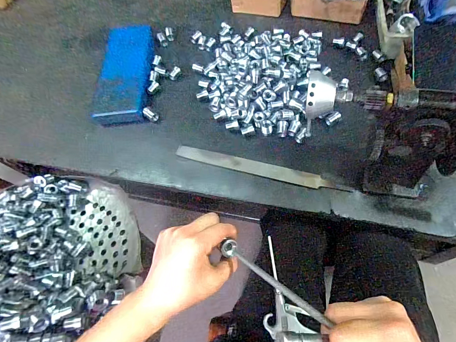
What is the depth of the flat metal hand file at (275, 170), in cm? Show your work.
Endpoints: (176, 150), (355, 190)
Actual size ≈ 30.4 cm
Size in the image = √((355 - 176)² + (190 - 150)²) = 183 px
Focal length ≈ 270 px
Depth = focal length · actual size / size in the image = 270 · 30.4 / 183 = 44.9 cm
